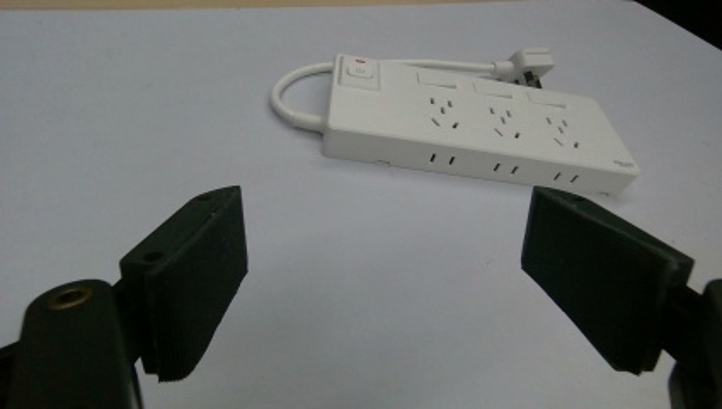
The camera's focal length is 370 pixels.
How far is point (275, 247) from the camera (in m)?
0.194
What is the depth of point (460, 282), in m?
0.200
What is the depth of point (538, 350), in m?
0.184
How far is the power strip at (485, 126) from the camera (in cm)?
26.1
